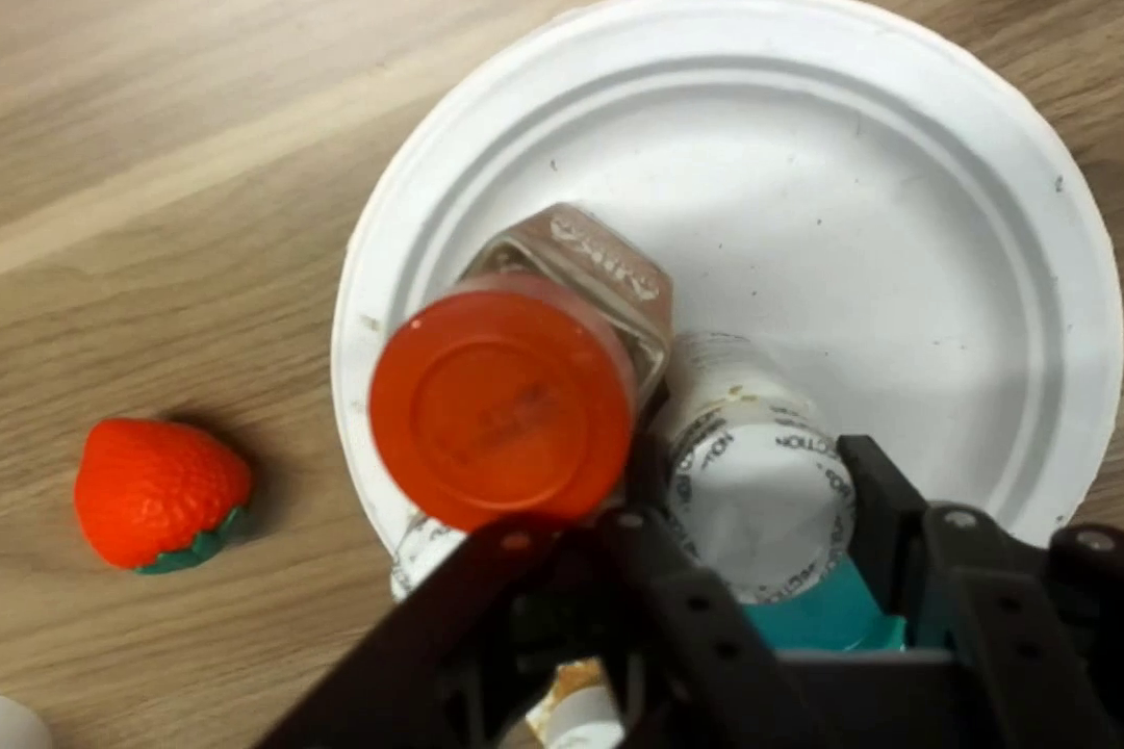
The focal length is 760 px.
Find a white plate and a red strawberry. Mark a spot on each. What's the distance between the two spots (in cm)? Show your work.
White plate: at (1067, 269), depth ≈ 19.6 cm
Red strawberry: at (156, 488), depth ≈ 21.3 cm
Offset across the image ≈ 25.0 cm
Depth offset = 21.3 − 19.6 = 1.7 cm
Total distance = √(offset across the image² + depth offset²) = √(25.0² + 1.7²) = 25.1 cm
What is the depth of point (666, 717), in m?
0.086
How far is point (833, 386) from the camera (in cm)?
23.2
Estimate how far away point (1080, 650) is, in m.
0.115
